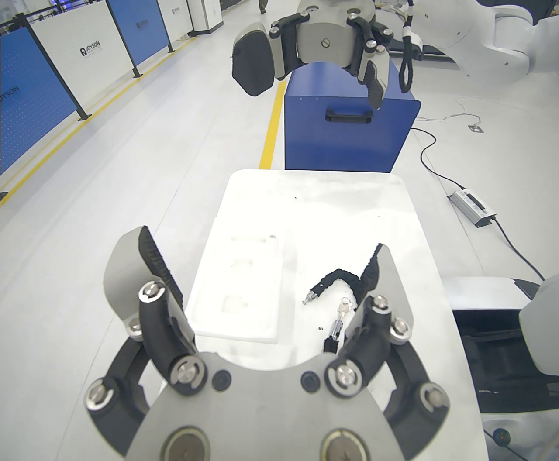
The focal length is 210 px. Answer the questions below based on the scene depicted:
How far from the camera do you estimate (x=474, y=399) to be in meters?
0.339

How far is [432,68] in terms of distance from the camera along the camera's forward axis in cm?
276.9

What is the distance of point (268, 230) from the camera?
22.21 inches

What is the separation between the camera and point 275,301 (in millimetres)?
443

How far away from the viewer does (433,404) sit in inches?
2.27

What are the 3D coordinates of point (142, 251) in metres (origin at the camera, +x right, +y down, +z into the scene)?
(-0.054, 0.008, 0.088)

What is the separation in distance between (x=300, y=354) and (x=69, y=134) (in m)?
3.451

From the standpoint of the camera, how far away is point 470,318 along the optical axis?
67.4 centimetres

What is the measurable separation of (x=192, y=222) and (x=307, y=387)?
1460 mm

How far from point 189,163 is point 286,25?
1817 millimetres

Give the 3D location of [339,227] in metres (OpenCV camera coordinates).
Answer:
(0.204, -0.018, 0.592)

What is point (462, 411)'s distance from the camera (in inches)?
13.05

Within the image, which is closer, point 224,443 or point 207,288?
point 224,443

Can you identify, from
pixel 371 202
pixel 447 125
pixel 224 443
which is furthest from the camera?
pixel 447 125

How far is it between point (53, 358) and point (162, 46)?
17.176 ft

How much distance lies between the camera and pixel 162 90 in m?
2.886

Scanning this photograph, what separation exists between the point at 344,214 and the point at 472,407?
1.609ft

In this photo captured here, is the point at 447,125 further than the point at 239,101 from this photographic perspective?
No

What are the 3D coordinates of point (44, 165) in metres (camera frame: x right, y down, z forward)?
(-2.331, -0.716, 2.013)

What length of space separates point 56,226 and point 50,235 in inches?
3.05

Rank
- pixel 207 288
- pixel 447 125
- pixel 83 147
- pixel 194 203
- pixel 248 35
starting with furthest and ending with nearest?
pixel 83 147
pixel 447 125
pixel 194 203
pixel 207 288
pixel 248 35

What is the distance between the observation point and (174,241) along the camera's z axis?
1334mm

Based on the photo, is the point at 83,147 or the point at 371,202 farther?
the point at 83,147
